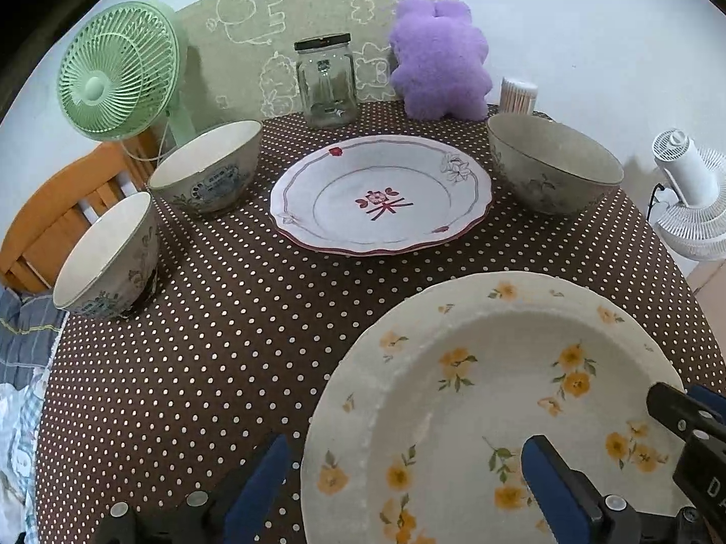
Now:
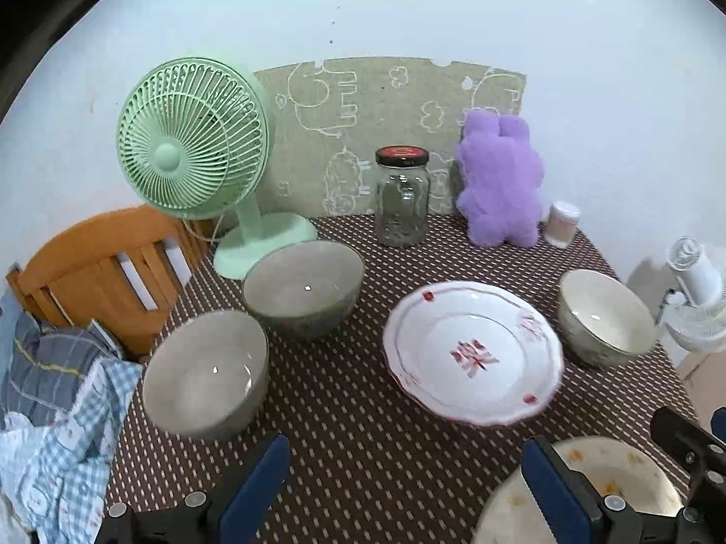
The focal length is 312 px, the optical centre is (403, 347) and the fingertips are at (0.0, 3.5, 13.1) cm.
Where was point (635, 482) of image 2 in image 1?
[614, 351]
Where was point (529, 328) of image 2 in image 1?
[454, 170]
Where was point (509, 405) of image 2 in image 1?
[410, 236]
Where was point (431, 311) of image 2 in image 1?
[338, 165]
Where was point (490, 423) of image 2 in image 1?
[373, 251]
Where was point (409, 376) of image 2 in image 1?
[290, 217]
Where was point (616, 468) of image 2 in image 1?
[583, 325]
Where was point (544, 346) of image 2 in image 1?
[472, 184]
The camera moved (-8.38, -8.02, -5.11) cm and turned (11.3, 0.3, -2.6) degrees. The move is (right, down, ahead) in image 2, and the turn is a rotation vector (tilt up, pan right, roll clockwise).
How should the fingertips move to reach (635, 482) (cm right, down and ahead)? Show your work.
Same point in image 1: (614, 351)
Lens distortion: too large to triangulate
Estimated depth ~ 18.7 cm
Right of the camera ~ 19.2 cm
Down from the camera ~ 11.2 cm
Offset = (right, down, depth) - fingertips = (19.2, 11.2, 18.7) - (0.0, 3.5, 13.1) = (19.2, 7.7, 5.6) cm
Between the fingers? no
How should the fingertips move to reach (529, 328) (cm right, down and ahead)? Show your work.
Same point in image 1: (454, 170)
Lens distortion: too large to triangulate
Estimated depth ~ 30.9 cm
Right of the camera ~ 13.2 cm
Down from the camera ~ -1.9 cm
Offset = (right, down, depth) - fingertips = (13.2, -1.9, 30.9) - (0.0, 3.5, 13.1) = (13.2, -5.4, 17.8) cm
Between the fingers? no
